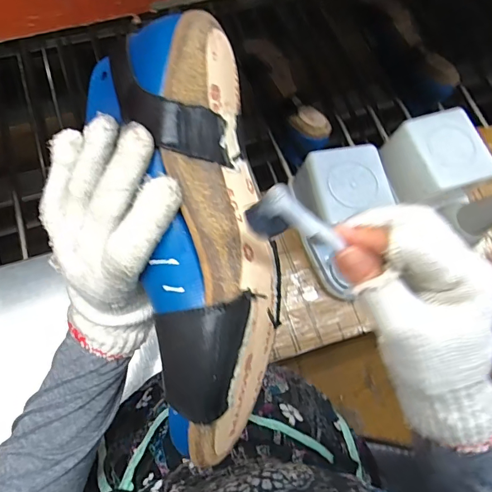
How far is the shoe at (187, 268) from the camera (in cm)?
24.0
